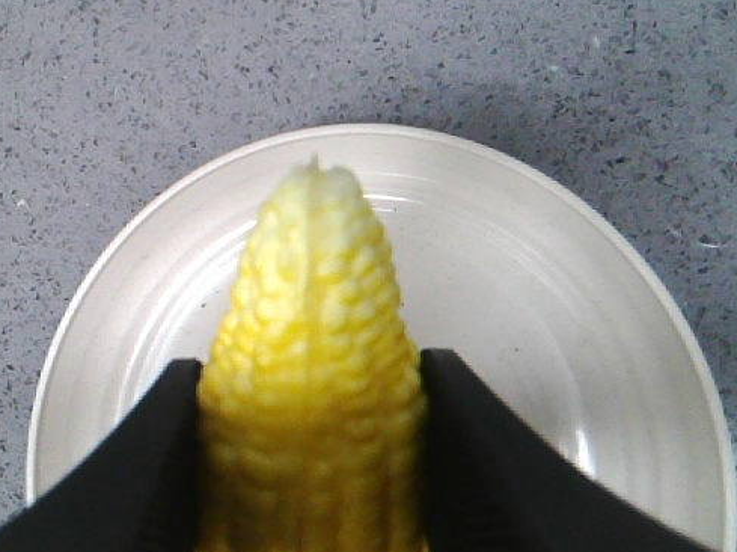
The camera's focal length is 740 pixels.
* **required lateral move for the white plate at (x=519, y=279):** right
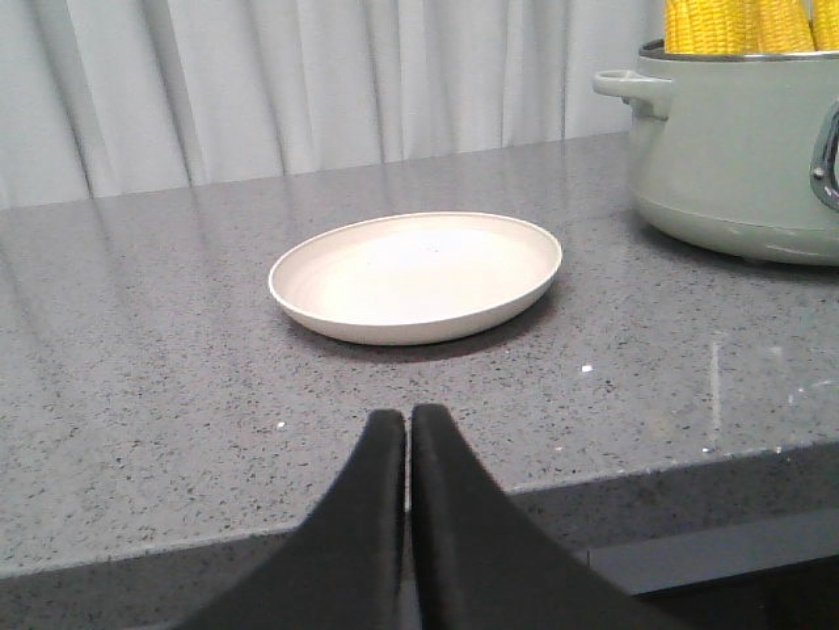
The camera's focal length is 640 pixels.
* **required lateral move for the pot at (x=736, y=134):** right
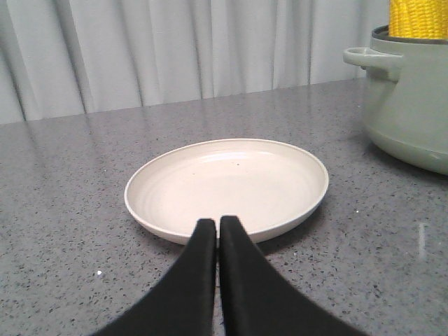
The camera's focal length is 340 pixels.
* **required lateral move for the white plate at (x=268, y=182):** right
